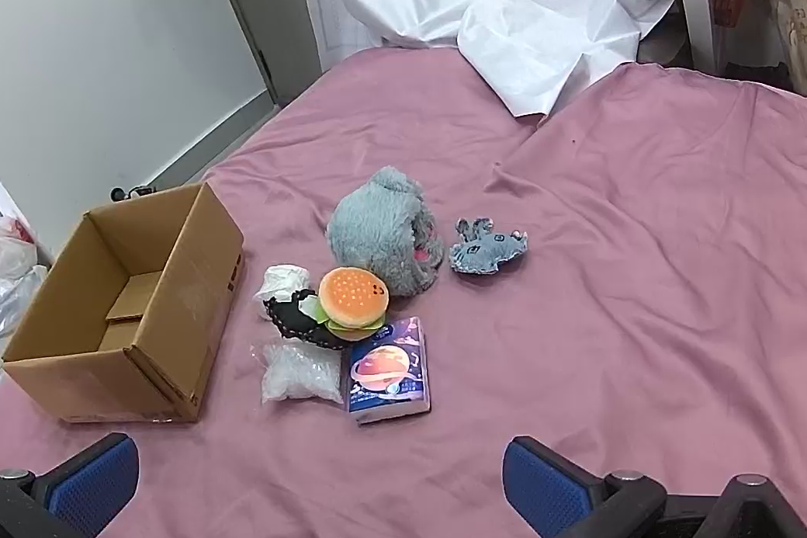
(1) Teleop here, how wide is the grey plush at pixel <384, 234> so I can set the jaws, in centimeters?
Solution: Roughly 9.3 centimeters.
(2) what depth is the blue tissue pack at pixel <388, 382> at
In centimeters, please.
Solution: I'd estimate 36.9 centimeters.
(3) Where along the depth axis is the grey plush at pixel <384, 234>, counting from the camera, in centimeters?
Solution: About 41.1 centimeters from the camera.
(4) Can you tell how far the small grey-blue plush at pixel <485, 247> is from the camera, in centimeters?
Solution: 42.0 centimeters, roughly.
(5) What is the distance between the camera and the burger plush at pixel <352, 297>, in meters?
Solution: Roughly 0.392 meters.
